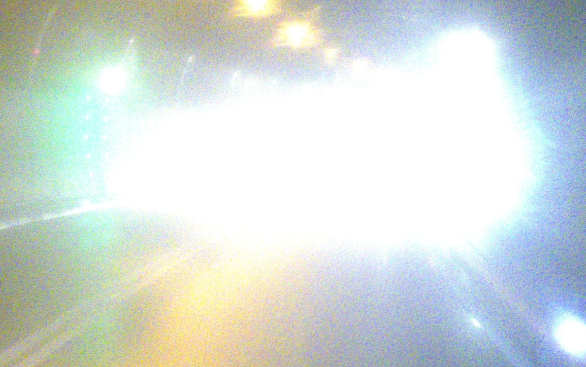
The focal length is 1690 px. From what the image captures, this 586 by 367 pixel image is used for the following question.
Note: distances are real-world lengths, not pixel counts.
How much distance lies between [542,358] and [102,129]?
3295 centimetres

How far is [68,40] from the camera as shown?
39038 millimetres

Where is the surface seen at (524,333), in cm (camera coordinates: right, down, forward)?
(184, 119, 1346)

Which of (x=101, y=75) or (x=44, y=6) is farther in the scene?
(x=101, y=75)

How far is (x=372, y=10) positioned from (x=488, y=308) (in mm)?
33305

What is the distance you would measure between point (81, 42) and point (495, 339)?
27.9 meters

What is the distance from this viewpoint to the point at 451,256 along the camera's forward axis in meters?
22.5

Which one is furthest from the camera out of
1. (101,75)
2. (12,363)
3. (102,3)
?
(101,75)

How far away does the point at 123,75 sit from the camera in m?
45.6

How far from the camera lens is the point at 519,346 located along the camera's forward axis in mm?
12882

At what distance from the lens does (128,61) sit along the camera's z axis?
46.1m

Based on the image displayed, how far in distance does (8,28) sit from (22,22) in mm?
986

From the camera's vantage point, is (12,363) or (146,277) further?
(146,277)

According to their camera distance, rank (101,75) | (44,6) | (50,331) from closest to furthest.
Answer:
(50,331)
(44,6)
(101,75)

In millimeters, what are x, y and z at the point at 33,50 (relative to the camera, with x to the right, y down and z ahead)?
(-5504, -2796, 35856)

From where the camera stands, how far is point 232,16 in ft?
160

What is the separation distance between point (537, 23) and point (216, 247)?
25.9ft

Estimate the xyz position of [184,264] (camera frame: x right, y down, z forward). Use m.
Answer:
(-1.32, 0.99, 20.69)

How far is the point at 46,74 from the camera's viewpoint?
37.6 m

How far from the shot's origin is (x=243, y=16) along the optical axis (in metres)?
48.7

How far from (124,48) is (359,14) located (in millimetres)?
7333

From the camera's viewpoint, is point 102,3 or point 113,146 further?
point 113,146

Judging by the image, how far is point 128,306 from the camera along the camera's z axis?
15497 millimetres
